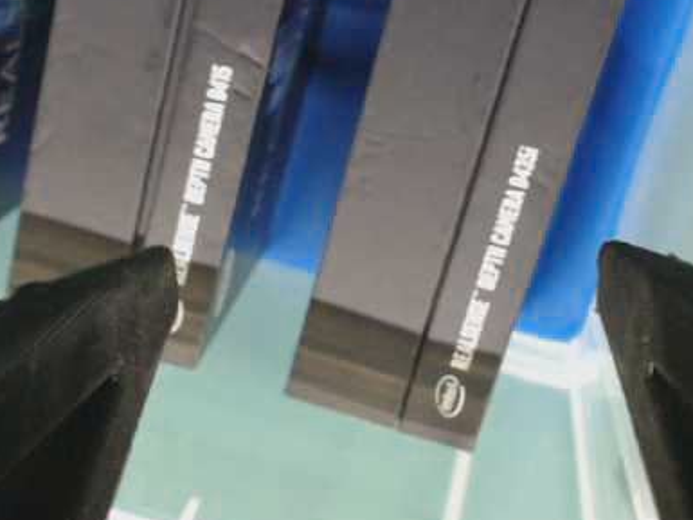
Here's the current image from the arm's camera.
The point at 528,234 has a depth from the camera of 284 millimetres.
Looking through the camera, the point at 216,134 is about 291 millimetres away.
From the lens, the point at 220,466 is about 300 millimetres away.
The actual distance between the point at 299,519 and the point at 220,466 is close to 26 millimetres.
